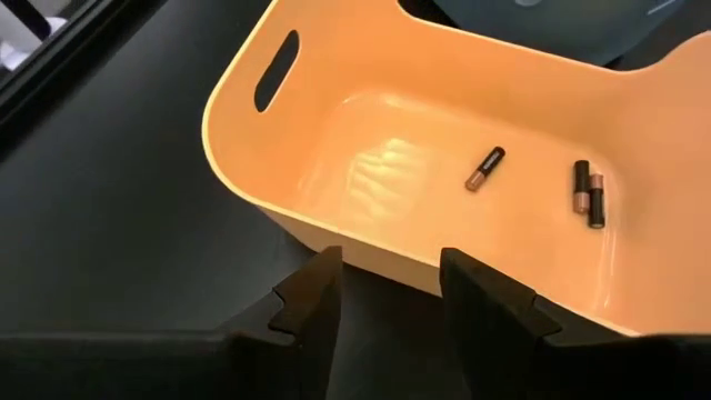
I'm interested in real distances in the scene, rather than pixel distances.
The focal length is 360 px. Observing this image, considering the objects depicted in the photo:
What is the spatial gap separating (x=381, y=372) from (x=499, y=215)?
0.461 ft

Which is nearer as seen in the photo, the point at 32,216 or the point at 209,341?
the point at 209,341

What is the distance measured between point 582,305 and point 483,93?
16.4cm

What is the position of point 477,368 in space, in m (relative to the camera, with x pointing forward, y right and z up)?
(0.079, 0.026, -0.036)

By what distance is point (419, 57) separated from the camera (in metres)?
0.268

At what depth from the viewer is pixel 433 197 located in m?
0.271

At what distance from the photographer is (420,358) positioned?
252 millimetres

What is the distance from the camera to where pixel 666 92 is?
0.216m

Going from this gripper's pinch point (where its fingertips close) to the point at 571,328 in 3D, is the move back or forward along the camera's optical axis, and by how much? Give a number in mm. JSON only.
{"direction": "back", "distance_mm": 50}

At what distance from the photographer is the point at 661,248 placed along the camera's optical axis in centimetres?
21.5

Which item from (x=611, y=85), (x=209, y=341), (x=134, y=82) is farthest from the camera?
(x=134, y=82)

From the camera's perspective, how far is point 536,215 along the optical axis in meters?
0.264

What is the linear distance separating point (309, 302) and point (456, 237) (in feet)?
0.675

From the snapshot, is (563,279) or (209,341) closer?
(209,341)

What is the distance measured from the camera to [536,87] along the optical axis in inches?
9.93

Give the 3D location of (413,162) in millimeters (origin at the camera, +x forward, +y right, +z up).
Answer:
(283, 43, 33)

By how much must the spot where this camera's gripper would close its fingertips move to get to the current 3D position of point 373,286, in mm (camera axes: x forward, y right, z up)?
(163, 1, -43)

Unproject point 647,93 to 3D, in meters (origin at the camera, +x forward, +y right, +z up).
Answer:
(0.224, 0.182, 0.070)

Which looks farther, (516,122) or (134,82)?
(134,82)

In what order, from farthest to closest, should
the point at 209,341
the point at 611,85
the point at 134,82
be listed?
the point at 134,82 > the point at 611,85 > the point at 209,341

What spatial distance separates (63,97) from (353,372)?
0.376 metres

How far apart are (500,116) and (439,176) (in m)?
0.070

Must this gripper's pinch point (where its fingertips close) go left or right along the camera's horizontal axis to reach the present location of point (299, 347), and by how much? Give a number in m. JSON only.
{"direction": "left", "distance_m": 0.020}

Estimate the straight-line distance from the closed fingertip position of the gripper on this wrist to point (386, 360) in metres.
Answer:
0.167

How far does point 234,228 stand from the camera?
0.954ft

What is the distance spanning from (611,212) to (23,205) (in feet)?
1.524

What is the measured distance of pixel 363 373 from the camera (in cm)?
24.5
